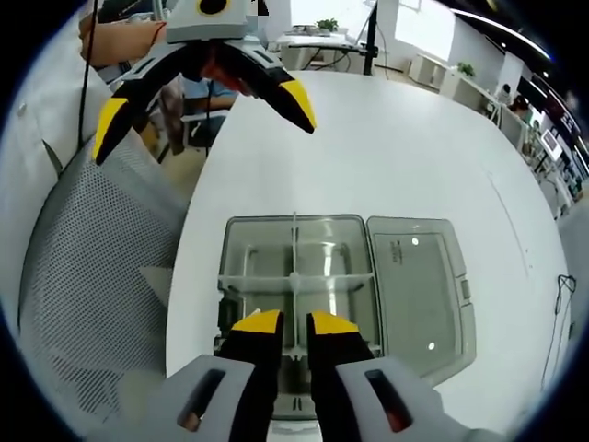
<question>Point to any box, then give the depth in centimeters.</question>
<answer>column 226, row 276, 12.8 centimeters</answer>
